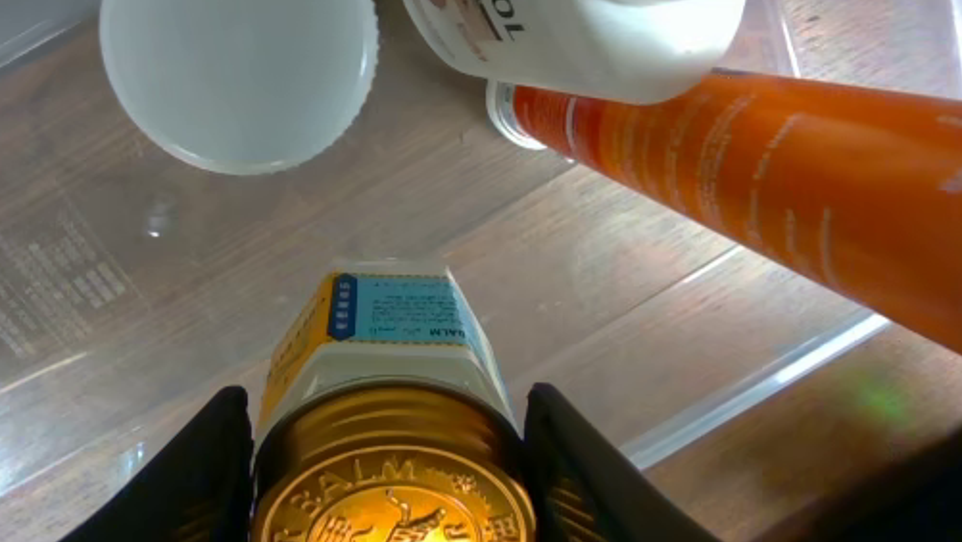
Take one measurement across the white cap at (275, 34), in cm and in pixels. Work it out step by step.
Physical span ≈ 5.1 cm
Edge pixels: (100, 34), (377, 34)
Apparent span = 377 - 100 = 277 px
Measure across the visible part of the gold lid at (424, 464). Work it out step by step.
Physical span ≈ 3.3 cm
Edge pixels: (258, 464), (515, 464)
Apparent span = 515 - 258 = 257 px
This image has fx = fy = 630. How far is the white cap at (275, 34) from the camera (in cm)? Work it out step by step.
Depth = focal length * physical span / apparent span = 630 * 5.1 / 277 = 11.6 cm
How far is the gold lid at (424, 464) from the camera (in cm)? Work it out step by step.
Depth = focal length * physical span / apparent span = 630 * 3.3 / 257 = 8.1 cm
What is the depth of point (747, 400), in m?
0.247
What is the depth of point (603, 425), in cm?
23.9
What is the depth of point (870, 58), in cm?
21.2
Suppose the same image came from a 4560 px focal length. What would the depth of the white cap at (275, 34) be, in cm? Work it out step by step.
Depth = focal length * physical span / apparent span = 4560 * 5.1 / 277 = 84.0 cm
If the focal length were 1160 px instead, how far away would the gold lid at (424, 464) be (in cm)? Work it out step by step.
Depth = focal length * physical span / apparent span = 1160 * 3.3 / 257 = 14.9 cm
